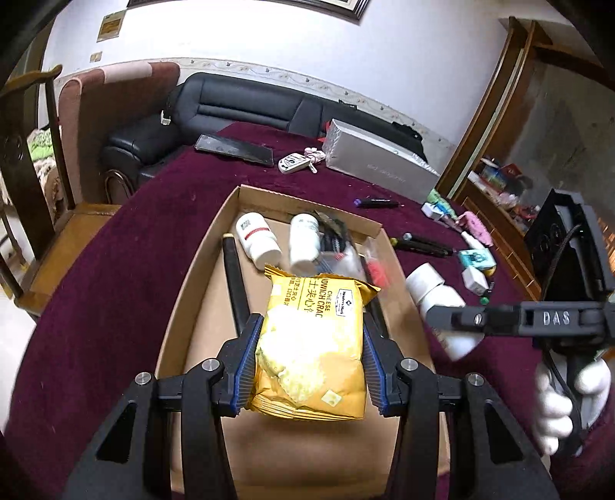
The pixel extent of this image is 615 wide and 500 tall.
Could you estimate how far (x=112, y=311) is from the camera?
0.14 meters

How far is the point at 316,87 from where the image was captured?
132.6 centimetres

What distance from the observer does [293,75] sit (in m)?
1.26

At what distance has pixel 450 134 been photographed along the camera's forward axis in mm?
1526

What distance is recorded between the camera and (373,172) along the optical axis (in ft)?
1.69

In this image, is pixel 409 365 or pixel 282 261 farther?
pixel 282 261

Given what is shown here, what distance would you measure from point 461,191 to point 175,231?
1.72 meters

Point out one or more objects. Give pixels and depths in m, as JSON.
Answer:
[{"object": "power strip", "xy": [293, 162], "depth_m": 0.434}, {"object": "open cardboard box", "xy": [200, 262], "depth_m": 0.178}, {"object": "black pen", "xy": [234, 277], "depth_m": 0.196}, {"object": "yellow cheese cracker packet", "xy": [311, 346], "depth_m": 0.094}, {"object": "dark case", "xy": [234, 148], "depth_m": 0.405}, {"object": "grey carton", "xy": [377, 157], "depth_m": 0.488}]

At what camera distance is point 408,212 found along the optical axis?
19.55 inches

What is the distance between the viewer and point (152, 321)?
0.490 feet

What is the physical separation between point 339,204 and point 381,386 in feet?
1.18

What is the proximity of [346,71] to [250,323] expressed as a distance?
1784 millimetres

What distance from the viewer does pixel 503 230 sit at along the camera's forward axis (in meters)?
0.95

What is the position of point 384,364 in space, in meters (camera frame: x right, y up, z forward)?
(0.028, -0.038, 0.078)

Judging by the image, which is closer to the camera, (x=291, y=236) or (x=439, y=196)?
(x=291, y=236)

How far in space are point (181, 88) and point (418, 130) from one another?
175.2cm

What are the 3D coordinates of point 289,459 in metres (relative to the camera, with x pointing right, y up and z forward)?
(-0.013, -0.132, 0.115)

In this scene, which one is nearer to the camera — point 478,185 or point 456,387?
point 456,387
